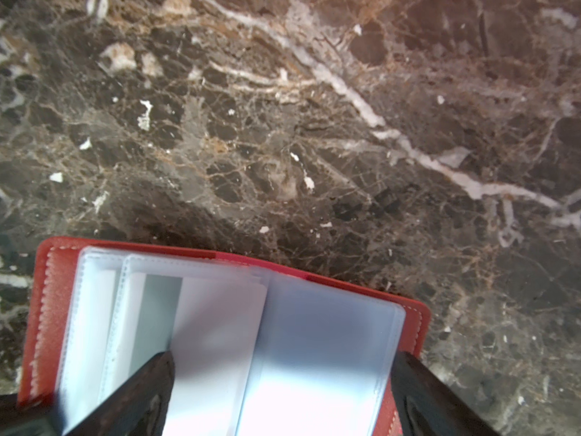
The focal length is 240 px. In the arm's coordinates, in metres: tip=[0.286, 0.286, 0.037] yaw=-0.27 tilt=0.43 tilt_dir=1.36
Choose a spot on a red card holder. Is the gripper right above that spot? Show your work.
Red card holder: at (40, 388)
Spot straight below the gripper: (282, 348)
Gap right in the picture ≈ -0.081 m
Gap up in the picture ≈ -0.002 m
Picture right, in the arm's axes = (cos(yaw), sin(yaw)) = (cos(-0.27), sin(-0.27)) = (0.964, -0.267)
Picture up, in the arm's axes = (-sin(yaw), cos(yaw)) = (0.267, 0.964)
Move = gap right × picture right + gap up × picture up = -0.081 × (0.964, -0.267) + (-0.002) × (0.267, 0.964) = (-0.079, 0.020) m
New position = tip + move = (0.286, 0.286) + (-0.079, 0.020) = (0.207, 0.306) m
Length of the move = √((-0.079)² + 0.020²) = 0.081 m
Lined up (within 0.02 m)? 0.081 ≥ 0.02, so no
